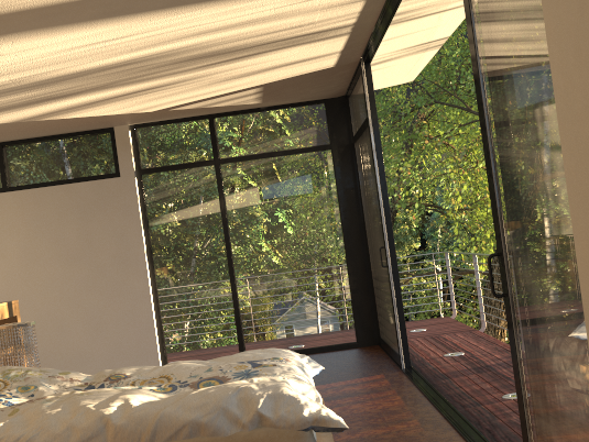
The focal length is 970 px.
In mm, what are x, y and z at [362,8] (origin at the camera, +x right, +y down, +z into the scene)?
(407, -1270, 5833)

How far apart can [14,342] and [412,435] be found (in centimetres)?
250

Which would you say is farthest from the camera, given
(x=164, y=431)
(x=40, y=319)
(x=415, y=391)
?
(x=40, y=319)

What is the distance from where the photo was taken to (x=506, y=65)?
323 cm

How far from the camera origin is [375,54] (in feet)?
25.4

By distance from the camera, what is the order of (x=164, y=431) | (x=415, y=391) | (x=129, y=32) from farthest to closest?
(x=415, y=391) → (x=129, y=32) → (x=164, y=431)

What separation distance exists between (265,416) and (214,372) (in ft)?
2.88

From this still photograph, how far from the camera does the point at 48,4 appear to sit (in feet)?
13.0

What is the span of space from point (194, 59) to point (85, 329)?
14.4ft

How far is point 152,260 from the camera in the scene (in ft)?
31.5

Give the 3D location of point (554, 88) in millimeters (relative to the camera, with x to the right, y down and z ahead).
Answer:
(696, -355, 2626)

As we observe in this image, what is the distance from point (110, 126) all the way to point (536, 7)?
23.3 feet

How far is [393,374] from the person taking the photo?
299 inches

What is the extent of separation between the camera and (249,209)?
9630mm

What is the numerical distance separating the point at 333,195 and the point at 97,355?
280cm

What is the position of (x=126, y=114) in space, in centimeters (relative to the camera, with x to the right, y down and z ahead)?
(-125, -79, 721)

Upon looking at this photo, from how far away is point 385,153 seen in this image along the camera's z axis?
584 inches

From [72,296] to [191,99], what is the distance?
3.12m

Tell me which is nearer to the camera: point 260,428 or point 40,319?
point 260,428

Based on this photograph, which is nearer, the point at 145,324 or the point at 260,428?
the point at 260,428

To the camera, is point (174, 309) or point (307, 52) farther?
point (174, 309)

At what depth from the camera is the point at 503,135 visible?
11.1 feet

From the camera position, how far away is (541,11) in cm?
277
